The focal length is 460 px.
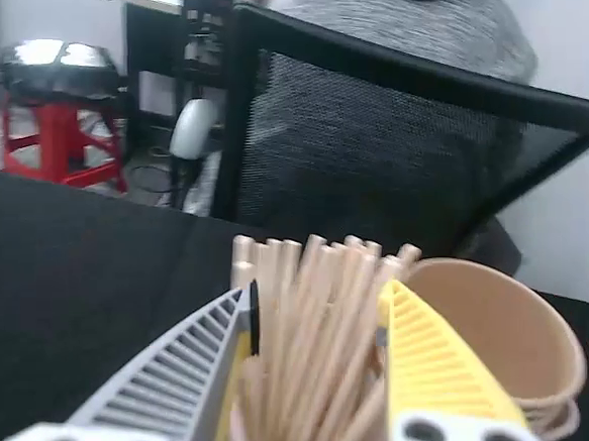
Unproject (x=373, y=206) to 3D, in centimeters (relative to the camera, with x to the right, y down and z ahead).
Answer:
(11.3, -2.0, 65.9)

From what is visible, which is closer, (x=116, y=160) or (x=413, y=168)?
(x=413, y=168)

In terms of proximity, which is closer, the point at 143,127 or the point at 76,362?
the point at 76,362

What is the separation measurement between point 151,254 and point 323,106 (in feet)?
0.833

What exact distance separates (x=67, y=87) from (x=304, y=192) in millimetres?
1069

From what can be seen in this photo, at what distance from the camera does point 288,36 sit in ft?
1.417

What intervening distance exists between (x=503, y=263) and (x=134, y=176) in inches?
53.13

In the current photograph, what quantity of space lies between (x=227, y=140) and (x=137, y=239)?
182 mm

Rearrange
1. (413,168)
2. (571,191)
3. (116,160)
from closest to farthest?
1. (413,168)
2. (571,191)
3. (116,160)

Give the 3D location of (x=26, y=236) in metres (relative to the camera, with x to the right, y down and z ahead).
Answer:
(-0.250, 0.015, 0.424)

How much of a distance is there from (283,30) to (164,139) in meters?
1.766

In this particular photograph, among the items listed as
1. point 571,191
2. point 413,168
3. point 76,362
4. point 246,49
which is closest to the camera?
point 76,362

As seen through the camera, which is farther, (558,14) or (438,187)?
(558,14)

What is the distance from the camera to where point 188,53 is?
124.5cm

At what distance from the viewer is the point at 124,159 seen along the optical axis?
1843 millimetres

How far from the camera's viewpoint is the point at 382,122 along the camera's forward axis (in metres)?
0.542

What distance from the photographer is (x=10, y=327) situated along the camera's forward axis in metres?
0.345

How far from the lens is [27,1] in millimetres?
1854

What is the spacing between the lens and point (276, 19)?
0.424 metres

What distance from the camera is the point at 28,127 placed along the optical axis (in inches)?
69.41

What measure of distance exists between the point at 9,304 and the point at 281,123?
34.1cm

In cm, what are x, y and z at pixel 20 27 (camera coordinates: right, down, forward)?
(-116.2, -81.9, 190.8)

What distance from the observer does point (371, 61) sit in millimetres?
436
